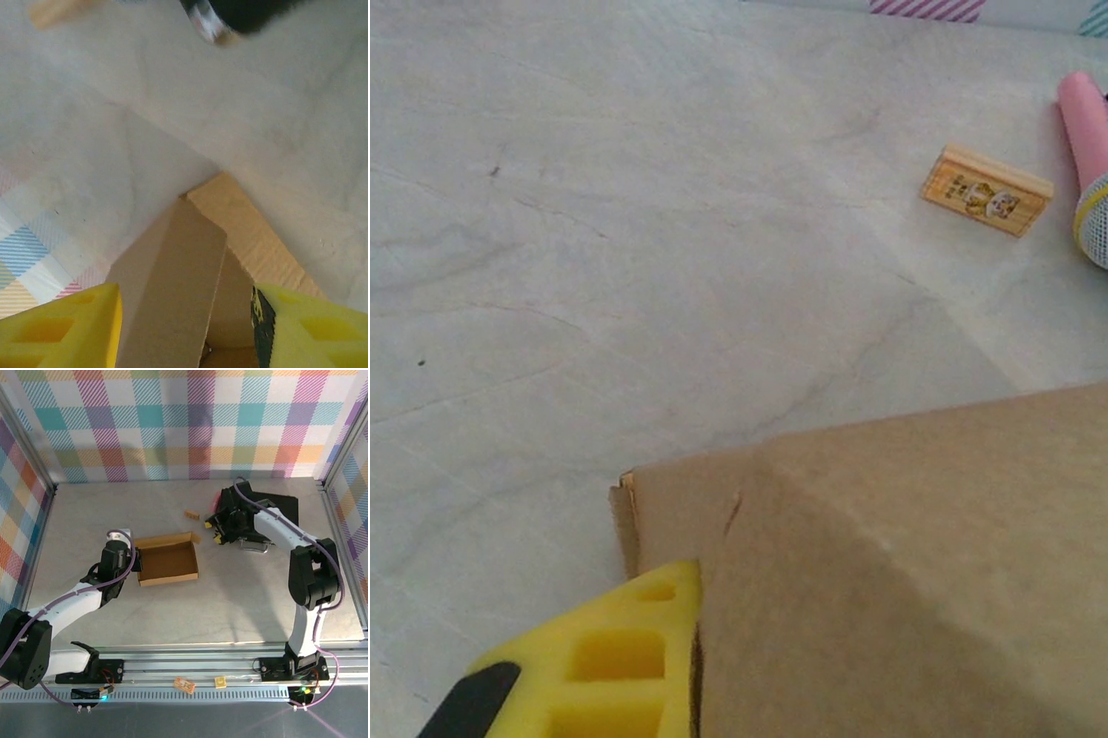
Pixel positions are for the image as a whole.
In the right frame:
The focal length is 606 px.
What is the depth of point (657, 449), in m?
0.231
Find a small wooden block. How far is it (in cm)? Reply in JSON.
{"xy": [988, 188], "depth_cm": 31.5}
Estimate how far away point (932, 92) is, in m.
0.396
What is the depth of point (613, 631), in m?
0.072
